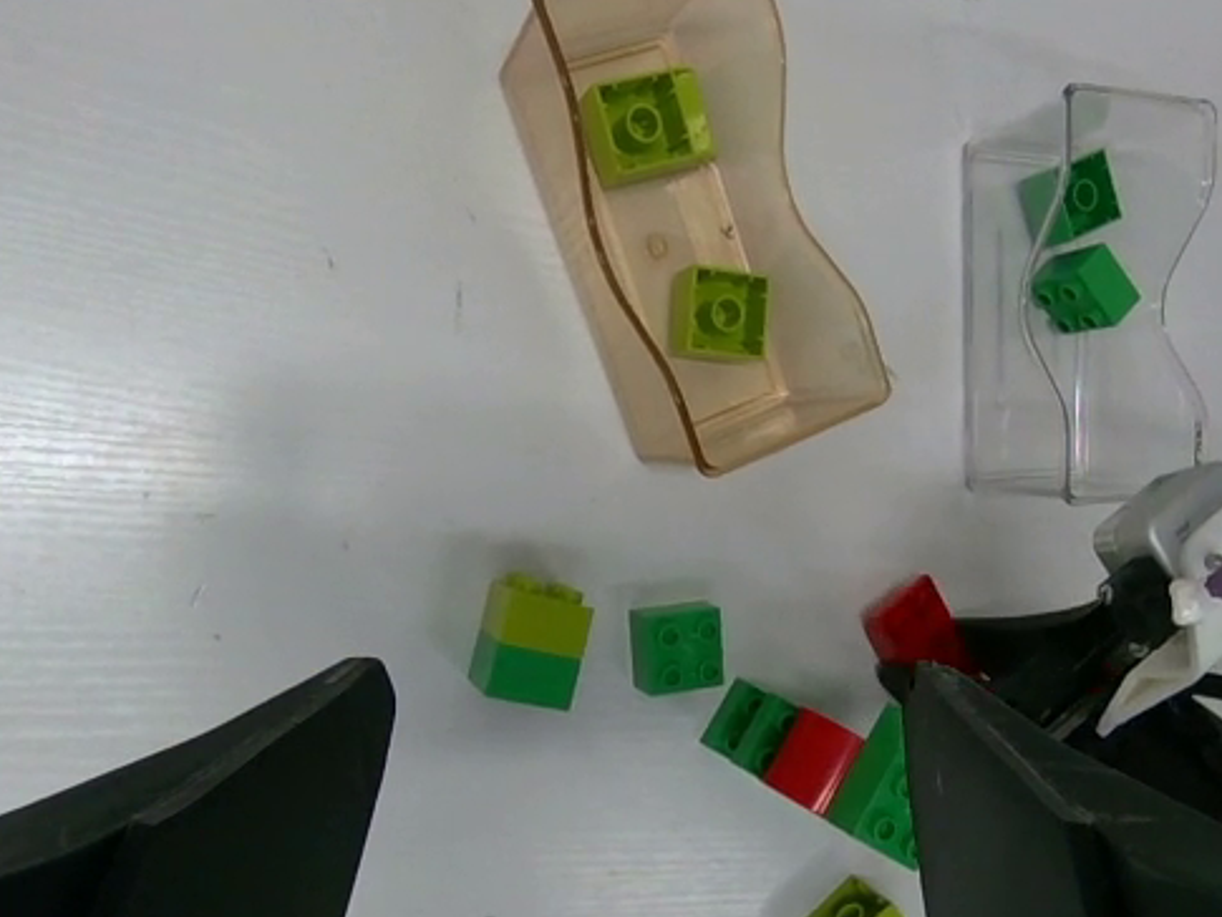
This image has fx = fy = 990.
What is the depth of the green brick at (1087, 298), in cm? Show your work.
True size ≈ 3.8 cm
Opposite edges: (1058, 254), (1106, 325)
Apparent size = √((1106 - 1058)² + (325 - 254)²) = 86 px
Depth = focal length · true size / apparent size = 990 · 3.8 / 86 = 43.7 cm
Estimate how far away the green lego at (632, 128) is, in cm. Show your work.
True size ≈ 4.5 cm
Opposite edges: (585, 140), (703, 112)
Apparent size = √((703 - 585)² + (140 - 112)²) = 121 px
Depth = focal length · true size / apparent size = 990 · 4.5 / 121 = 36.8 cm
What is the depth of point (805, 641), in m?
0.426
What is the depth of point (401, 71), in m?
0.340
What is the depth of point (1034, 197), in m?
0.438
